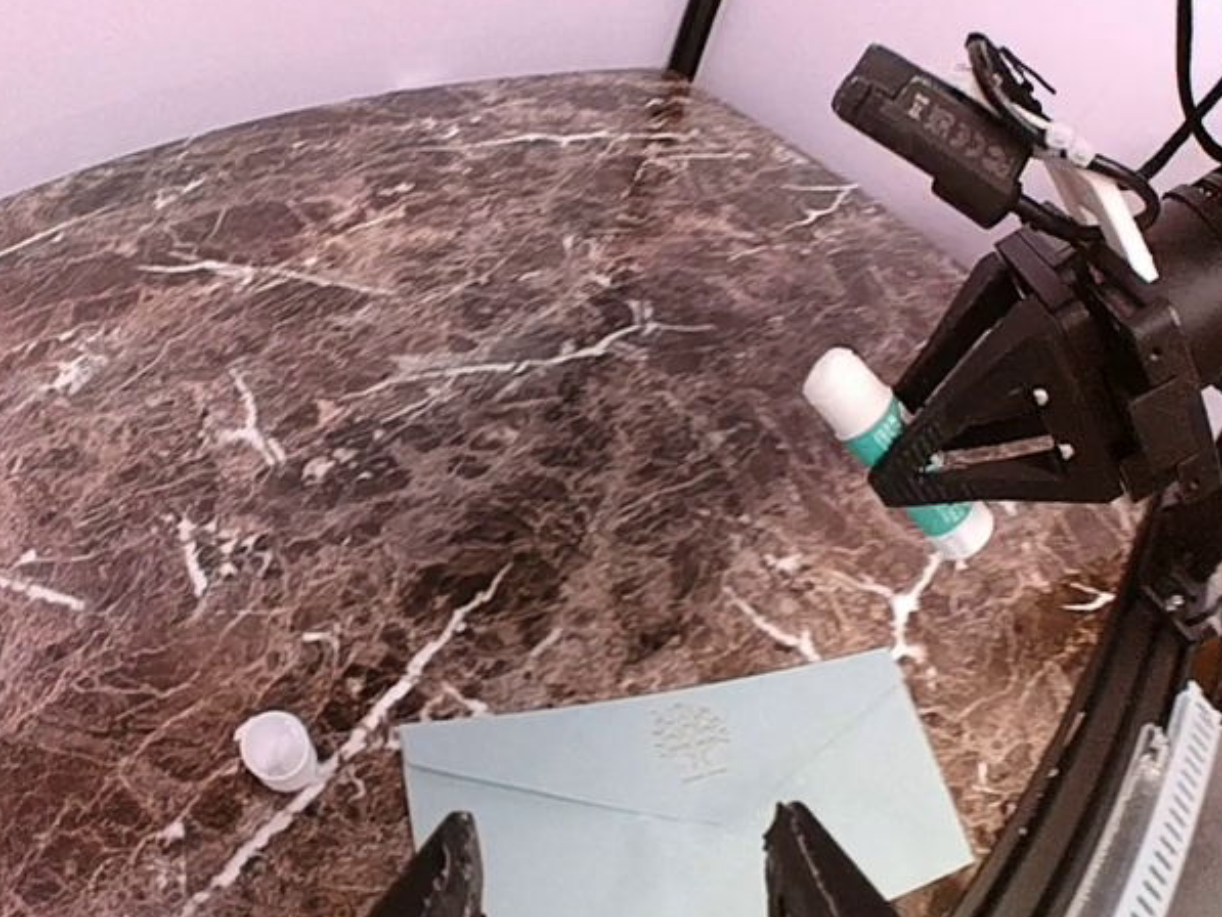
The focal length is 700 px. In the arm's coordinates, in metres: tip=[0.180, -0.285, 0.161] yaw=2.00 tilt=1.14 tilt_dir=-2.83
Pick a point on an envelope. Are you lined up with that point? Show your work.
Envelope: at (621, 811)
Where the gripper would land, going straight down: (512, 909)
Gap right in the picture ≈ 0.037 m
Gap up in the picture ≈ 0.038 m
Picture right, in the arm's axes = (cos(yaw), sin(yaw)) = (cos(2.00), sin(2.00)) = (-0.416, 0.909)
Picture up, in the arm's axes = (-sin(yaw), cos(yaw)) = (-0.909, -0.416)
Move = gap right × picture right + gap up × picture up = 0.037 × (-0.416, 0.909) + 0.038 × (-0.909, -0.416) = (-0.050, 0.018) m
Target = tip + move = (0.180, -0.285) + (-0.050, 0.018) = (0.130, -0.267) m
Length of the move = √((-0.050)² + 0.018²) = 0.053 m
Lined up (within 0.02 m)? 0.053 ≥ 0.02, so no
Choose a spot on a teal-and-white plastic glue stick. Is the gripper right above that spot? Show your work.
Teal-and-white plastic glue stick: at (858, 404)
Where the gripper would land, going straight down: (512, 909)
Gap right in the picture ≈ 0.080 m
Gap up in the picture ≈ 0.128 m
Picture right, in the arm's axes = (cos(yaw), sin(yaw)) = (cos(2.00), sin(2.00)) = (-0.416, 0.909)
Picture up, in the arm's axes = (-sin(yaw), cos(yaw)) = (-0.909, -0.416)
Move = gap right × picture right + gap up × picture up = 0.080 × (-0.416, 0.909) + 0.128 × (-0.909, -0.416) = (-0.150, 0.019) m
Target = tip + move = (0.180, -0.285) + (-0.150, 0.019) = (0.030, -0.266) m
Length of the move = √((-0.150)² + 0.019²) = 0.151 m
Lined up (within 0.02 m)? 0.151 ≥ 0.02, so no
